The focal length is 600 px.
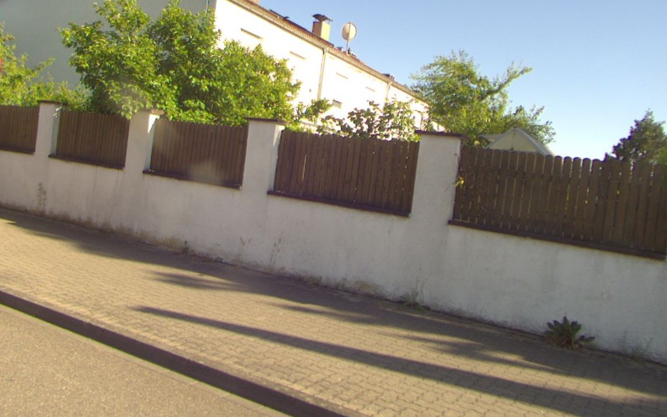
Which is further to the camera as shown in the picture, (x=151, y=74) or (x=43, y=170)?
(x=43, y=170)

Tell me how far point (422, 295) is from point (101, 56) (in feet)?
21.3

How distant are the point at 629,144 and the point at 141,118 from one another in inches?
739

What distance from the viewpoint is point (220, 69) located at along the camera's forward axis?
35.1 feet

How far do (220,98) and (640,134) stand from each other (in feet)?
57.3

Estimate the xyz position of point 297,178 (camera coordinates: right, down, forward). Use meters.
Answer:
(-0.52, -0.41, 8.42)

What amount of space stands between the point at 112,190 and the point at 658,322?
815 centimetres

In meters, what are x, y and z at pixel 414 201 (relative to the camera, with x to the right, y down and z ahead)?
(0.98, -0.09, 7.54)

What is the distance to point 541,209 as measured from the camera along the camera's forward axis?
6.96 metres

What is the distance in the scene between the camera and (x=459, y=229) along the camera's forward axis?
7.27 meters

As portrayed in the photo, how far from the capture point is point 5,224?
384 inches

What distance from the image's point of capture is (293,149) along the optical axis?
8490mm

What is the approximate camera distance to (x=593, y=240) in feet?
22.0

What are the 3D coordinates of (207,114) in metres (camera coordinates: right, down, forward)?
(-2.39, -1.71, 11.06)

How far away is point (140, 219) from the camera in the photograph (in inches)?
386

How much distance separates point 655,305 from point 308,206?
4.14 metres

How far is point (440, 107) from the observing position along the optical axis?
16686 millimetres

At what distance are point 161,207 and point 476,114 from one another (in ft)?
31.7

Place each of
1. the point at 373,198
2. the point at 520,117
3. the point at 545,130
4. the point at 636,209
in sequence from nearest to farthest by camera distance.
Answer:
the point at 636,209
the point at 373,198
the point at 520,117
the point at 545,130

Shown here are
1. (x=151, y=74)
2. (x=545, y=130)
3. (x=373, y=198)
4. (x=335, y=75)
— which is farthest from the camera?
(x=335, y=75)

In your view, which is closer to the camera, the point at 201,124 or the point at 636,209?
the point at 636,209

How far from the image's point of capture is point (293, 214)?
27.4ft

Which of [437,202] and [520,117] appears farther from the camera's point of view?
[520,117]
